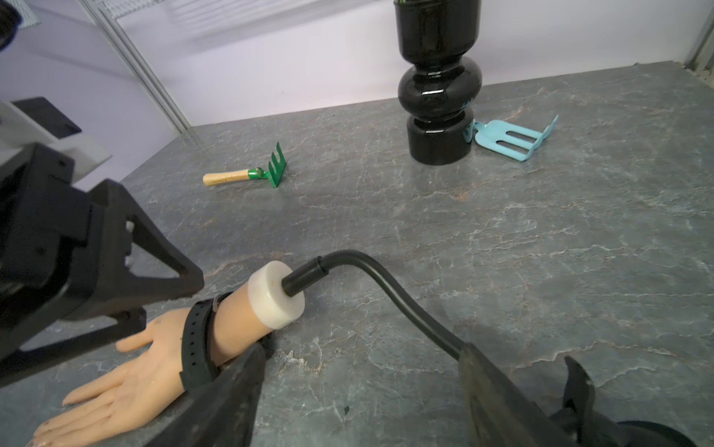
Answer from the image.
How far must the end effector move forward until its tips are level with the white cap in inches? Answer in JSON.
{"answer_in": 3.0}
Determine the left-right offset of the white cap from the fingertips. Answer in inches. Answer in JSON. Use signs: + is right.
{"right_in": -2.4}
